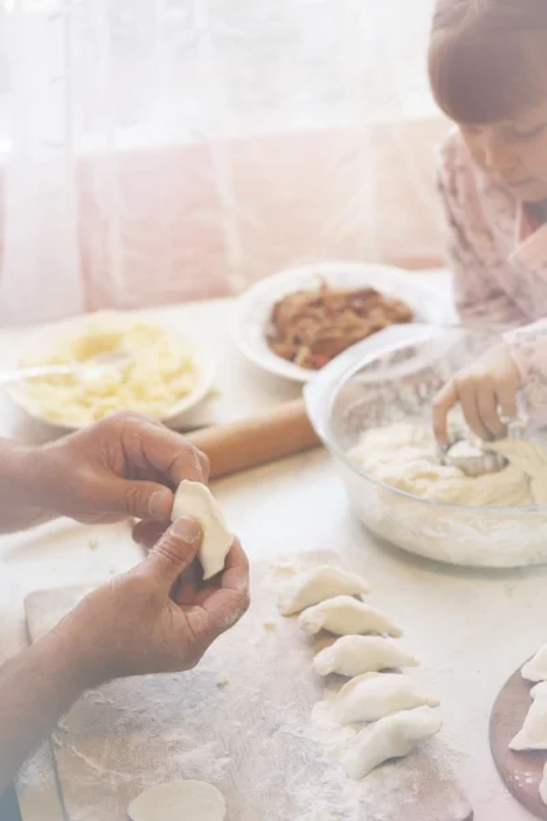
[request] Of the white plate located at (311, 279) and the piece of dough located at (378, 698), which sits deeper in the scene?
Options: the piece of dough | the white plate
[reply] the white plate
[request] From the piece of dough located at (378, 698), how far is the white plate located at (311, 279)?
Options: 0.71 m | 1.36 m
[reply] 0.71 m
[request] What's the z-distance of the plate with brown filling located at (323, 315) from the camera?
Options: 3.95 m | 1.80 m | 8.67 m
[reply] 1.80 m
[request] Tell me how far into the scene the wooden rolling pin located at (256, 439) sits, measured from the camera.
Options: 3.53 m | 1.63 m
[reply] 1.63 m
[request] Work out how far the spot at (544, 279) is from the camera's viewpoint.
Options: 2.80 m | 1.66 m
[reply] 1.66 m
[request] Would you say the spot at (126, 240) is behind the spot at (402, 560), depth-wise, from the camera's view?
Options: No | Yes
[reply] Yes
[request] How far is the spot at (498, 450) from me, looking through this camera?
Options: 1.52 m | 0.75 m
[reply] 1.52 m
